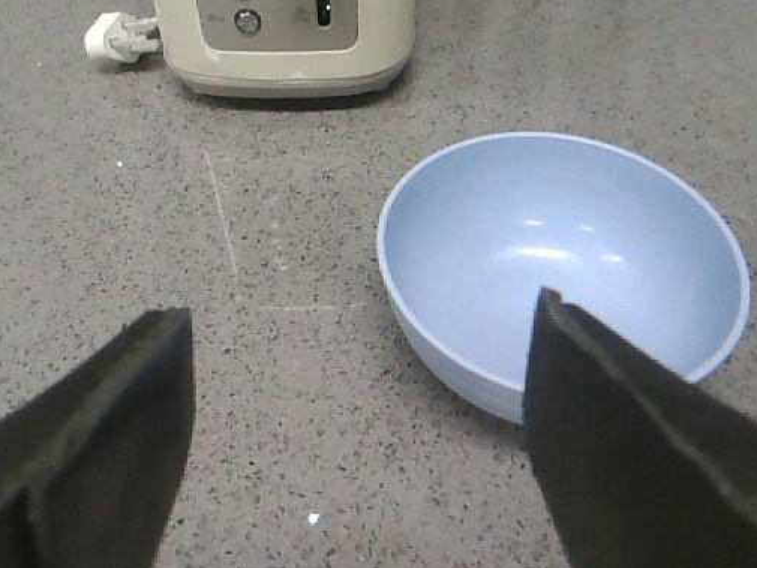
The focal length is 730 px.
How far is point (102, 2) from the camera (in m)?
0.538
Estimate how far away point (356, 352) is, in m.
0.307
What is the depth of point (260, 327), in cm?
31.8
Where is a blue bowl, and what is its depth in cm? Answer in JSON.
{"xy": [502, 216], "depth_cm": 33.3}
